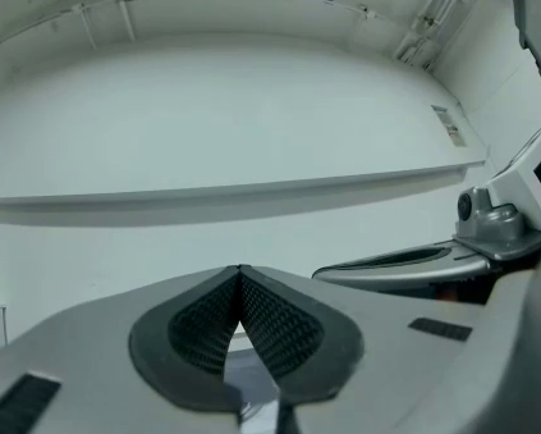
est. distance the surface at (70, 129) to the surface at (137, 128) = 48.5cm
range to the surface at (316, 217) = 112.1cm
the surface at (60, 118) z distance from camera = 68.9cm
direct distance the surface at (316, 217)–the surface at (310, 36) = 173.8cm
